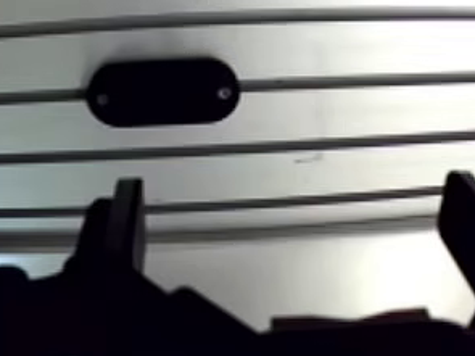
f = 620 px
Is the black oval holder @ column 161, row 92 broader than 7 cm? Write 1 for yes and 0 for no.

0

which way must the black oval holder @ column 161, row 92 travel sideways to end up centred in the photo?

right

